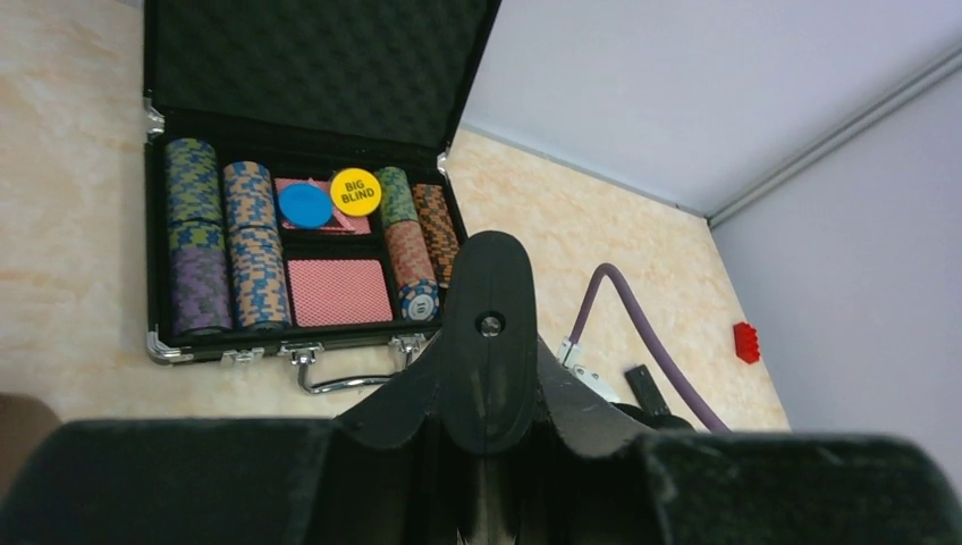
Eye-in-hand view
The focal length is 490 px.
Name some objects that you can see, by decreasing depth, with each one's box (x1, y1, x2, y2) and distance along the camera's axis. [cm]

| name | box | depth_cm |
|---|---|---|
| red plastic block | [733, 322, 761, 364] | 80.5 |
| poker chip | [412, 184, 459, 288] | 51.8 |
| poker chip | [375, 167, 419, 228] | 50.7 |
| yellow big blind button | [330, 168, 381, 217] | 49.9 |
| poker chip | [386, 220, 439, 320] | 47.8 |
| blue round button | [278, 183, 332, 229] | 47.0 |
| black poker case | [143, 0, 500, 364] | 46.3 |

